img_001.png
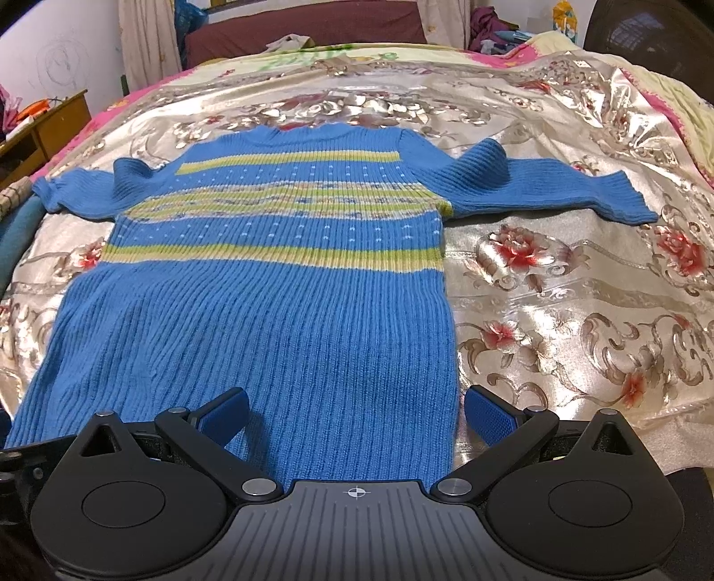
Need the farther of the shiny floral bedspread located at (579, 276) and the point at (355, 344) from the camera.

My answer is the shiny floral bedspread located at (579, 276).

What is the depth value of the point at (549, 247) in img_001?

It's about 23.2cm away.

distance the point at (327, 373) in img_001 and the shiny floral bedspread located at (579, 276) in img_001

About 18.8cm, straight-line.

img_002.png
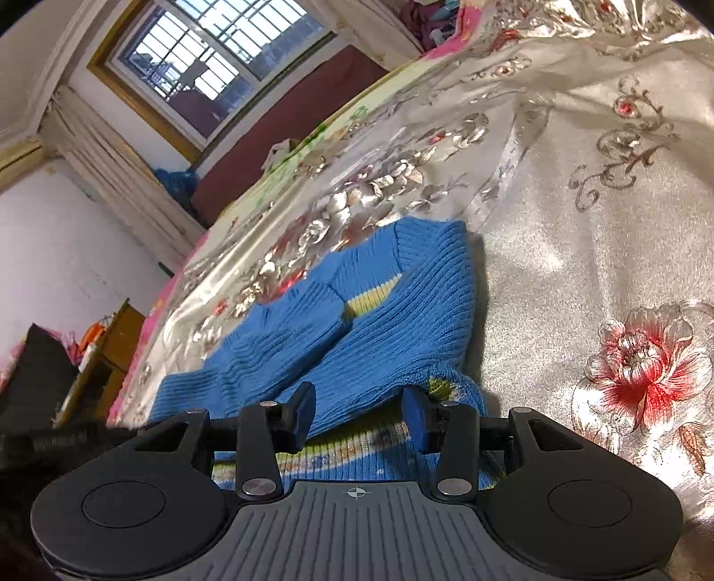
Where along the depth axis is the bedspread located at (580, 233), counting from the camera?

It's 14.9cm away.

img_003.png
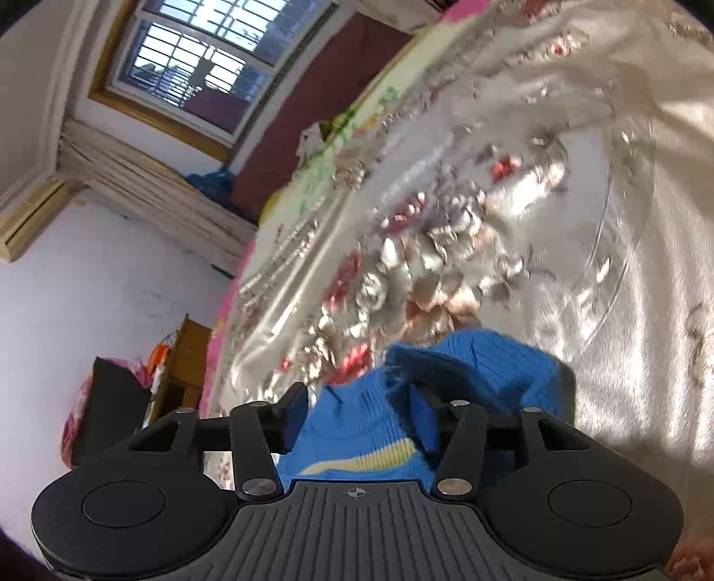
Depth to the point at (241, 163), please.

Somewhere near 211.3cm.

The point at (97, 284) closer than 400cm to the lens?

yes

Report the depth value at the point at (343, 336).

Close to 39.8cm.

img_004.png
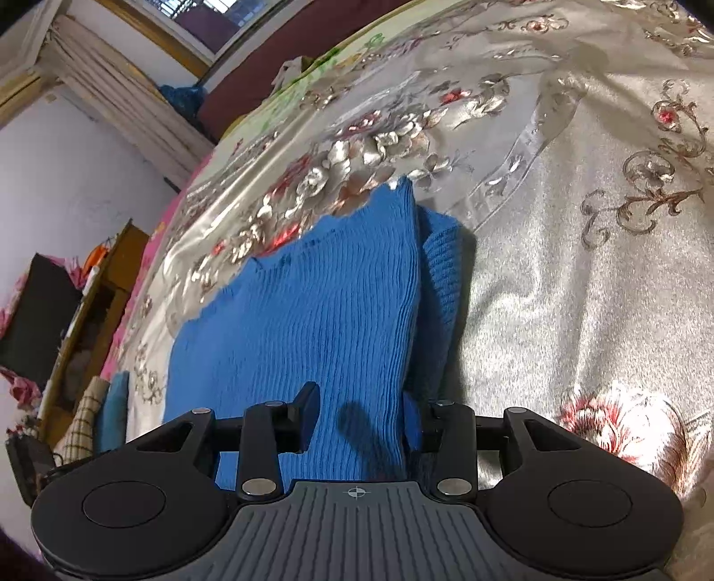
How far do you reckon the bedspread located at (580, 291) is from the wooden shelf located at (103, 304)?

167.9cm or so.

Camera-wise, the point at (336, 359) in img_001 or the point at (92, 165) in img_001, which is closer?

The point at (336, 359) in img_001 is closer to the camera.

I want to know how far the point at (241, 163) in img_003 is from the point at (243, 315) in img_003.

About 167.5cm, straight-line.

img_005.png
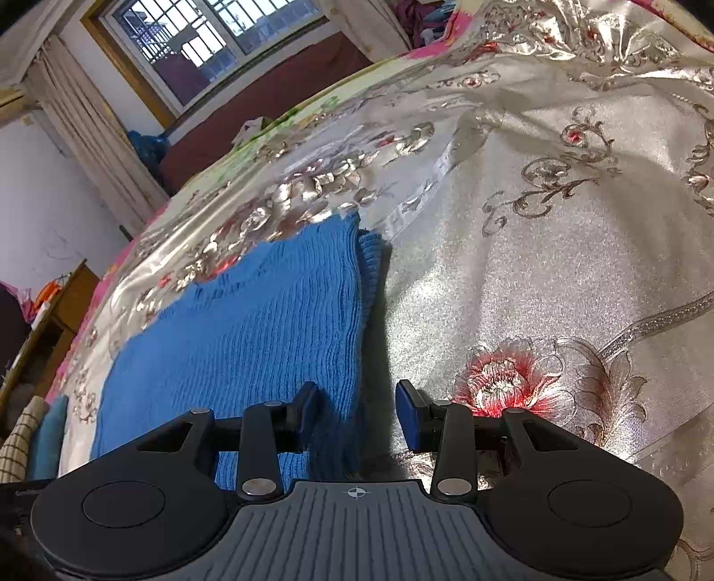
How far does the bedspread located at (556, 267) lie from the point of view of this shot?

That's 14.4cm.

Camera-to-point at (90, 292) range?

Close to 123.8cm.

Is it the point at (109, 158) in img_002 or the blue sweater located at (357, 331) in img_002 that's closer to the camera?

The nearer one is the blue sweater located at (357, 331) in img_002.

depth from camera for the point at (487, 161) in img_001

About 27.0cm.

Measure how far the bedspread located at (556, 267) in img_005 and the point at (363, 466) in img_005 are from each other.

About 13.1cm apart.

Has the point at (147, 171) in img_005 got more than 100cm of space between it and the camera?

yes

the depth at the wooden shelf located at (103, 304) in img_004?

Approximately 121.2cm.

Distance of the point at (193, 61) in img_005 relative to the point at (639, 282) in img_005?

278.8cm or so.

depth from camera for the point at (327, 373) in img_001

About 16.5cm.

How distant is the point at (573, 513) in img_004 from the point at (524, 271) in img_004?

That's roughly 14.6cm.

